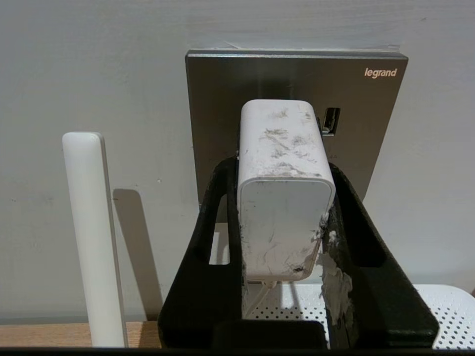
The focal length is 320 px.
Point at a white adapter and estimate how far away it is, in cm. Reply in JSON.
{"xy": [285, 193], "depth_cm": 9.8}
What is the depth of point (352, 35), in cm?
12.2
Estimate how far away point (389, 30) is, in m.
0.122
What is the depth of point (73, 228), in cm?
17.7
